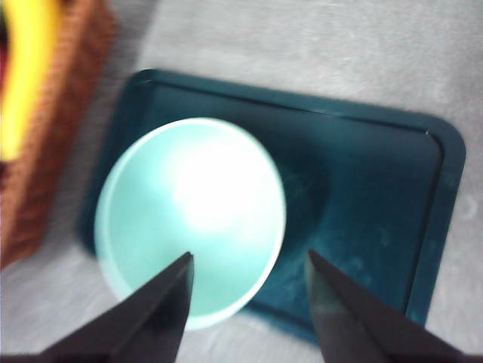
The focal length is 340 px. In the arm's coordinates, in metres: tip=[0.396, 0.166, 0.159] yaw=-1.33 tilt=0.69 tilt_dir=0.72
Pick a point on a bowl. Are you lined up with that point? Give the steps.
Bowl: at (189, 218)
Where the gripper would land if it went straight down: (309, 261)
Offset right in the picture ≈ -0.089 m
Offset up in the picture ≈ 0.031 m
Picture right, in the arm's axes = (cos(yaw), sin(yaw)) = (cos(-1.33), sin(-1.33)) = (0.238, -0.971)
Picture up, in the arm's axes = (-sin(yaw), cos(yaw)) = (0.971, 0.238)
Move = offset right × picture right + offset up × picture up = -0.089 × (0.238, -0.971) + 0.031 × (0.971, 0.238) = (0.009, 0.094) m
Goal = tip + move = (0.396, 0.166) + (0.009, 0.094) = (0.405, 0.260) m
Distance to move = √(0.009² + 0.094²) = 0.094 m
Lined up (within 0.02 m)? 0.094 ≥ 0.02, so no
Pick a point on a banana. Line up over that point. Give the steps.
Banana: at (26, 83)
Where the gripper would land if it went straight down: (309, 261)
Offset right in the picture ≈ -0.208 m
Offset up in the picture ≈ 0.137 m
Picture right, in the arm's axes = (cos(yaw), sin(yaw)) = (cos(-1.33), sin(-1.33)) = (0.238, -0.971)
Picture up, in the arm's axes = (-sin(yaw), cos(yaw)) = (0.971, 0.238)
Move = offset right × picture right + offset up × picture up = -0.208 × (0.238, -0.971) + 0.137 × (0.971, 0.238) = (0.084, 0.235) m
Goal = tip + move = (0.396, 0.166) + (0.084, 0.235) = (0.480, 0.401) m
Distance to move = √(0.084² + 0.235²) = 0.250 m
Lined up before the move (within 0.02 m)? 0.250 ≥ 0.02, so no
